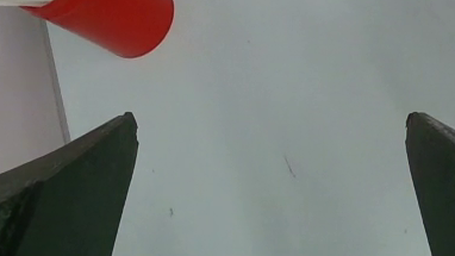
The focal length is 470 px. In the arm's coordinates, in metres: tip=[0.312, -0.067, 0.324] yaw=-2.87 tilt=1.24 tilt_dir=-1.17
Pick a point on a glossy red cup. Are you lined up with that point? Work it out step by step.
Glossy red cup: pixel (116, 6)
Spot straight below the gripper: (392, 189)
Offset right in the image ≈ -0.251 m
Offset up in the image ≈ 0.185 m
Image right, in the arm's axes = (cos(yaw), sin(yaw)) = (cos(-2.87), sin(-2.87)) = (-0.963, -0.268)
Image up, in the arm's axes = (-sin(yaw), cos(yaw)) = (0.268, -0.963)
Move = offset right × image right + offset up × image up = -0.251 × (-0.963, -0.268) + 0.185 × (0.268, -0.963) = (0.291, -0.111) m
New position = tip + move = (0.312, -0.067) + (0.291, -0.111) = (0.603, -0.178) m
Length of the move = √(0.291² + (-0.111)²) = 0.311 m
Lined up (within 0.02 m)? 0.311 ≥ 0.02, so no
